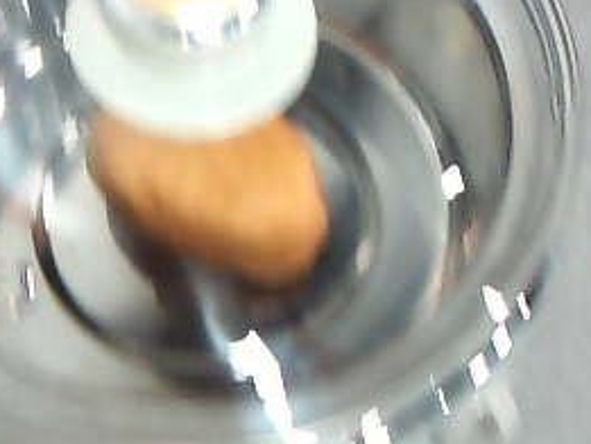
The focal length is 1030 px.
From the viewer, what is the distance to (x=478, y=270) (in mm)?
321

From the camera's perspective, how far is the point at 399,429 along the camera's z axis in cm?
29.6

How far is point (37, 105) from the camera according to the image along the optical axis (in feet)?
1.37

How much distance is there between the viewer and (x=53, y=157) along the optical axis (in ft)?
1.41

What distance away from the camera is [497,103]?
35.8cm

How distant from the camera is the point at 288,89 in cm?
29.2

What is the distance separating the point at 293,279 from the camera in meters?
0.42

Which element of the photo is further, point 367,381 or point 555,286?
point 555,286

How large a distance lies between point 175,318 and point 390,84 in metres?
0.13

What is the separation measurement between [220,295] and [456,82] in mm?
124

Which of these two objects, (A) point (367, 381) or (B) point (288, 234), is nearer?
(A) point (367, 381)

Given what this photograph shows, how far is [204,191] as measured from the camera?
352 mm

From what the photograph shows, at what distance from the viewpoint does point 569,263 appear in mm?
460

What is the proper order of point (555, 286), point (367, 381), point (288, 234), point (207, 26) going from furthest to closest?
point (555, 286), point (288, 234), point (367, 381), point (207, 26)

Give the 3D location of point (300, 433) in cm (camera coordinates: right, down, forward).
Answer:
(0.1, 5.9, 28.2)

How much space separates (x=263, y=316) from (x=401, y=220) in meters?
0.07

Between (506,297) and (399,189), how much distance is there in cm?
11.6

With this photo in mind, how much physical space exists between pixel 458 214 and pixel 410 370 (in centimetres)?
11.5

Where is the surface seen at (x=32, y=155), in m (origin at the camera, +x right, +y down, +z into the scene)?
(-0.106, -0.026, 0.421)

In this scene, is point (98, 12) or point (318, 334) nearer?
point (98, 12)

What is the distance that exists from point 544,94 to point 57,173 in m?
0.20

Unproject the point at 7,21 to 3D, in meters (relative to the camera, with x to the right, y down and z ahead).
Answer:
(-0.105, -0.073, 0.388)

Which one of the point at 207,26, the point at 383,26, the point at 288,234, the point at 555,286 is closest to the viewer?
the point at 207,26
